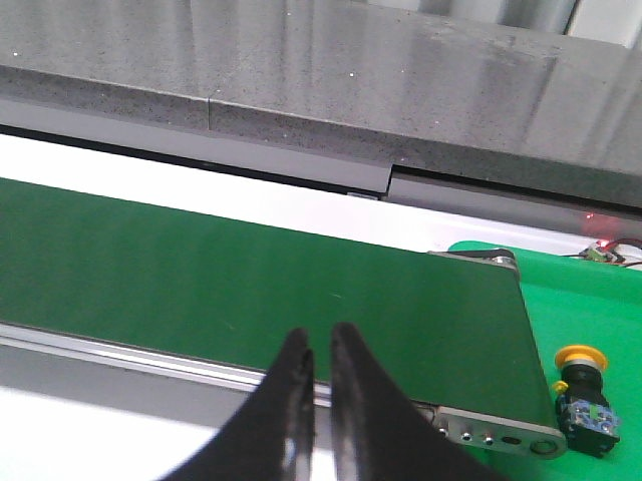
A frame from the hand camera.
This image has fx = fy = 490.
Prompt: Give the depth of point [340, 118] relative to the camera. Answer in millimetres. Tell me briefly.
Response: From the viewpoint of this photo, point [340, 118] is 564mm away.

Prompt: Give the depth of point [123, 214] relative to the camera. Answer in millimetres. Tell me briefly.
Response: From the viewpoint of this photo, point [123, 214] is 419mm away.

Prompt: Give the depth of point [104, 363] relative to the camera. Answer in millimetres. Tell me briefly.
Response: From the viewpoint of this photo, point [104, 363] is 328mm away.

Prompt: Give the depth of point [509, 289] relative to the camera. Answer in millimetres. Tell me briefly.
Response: From the viewpoint of this photo, point [509, 289] is 400mm away.

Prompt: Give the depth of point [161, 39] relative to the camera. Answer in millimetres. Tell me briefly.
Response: From the viewpoint of this photo, point [161, 39] is 694mm away.

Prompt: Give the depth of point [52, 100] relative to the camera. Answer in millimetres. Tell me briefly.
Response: From the viewpoint of this photo, point [52, 100] is 588mm away.

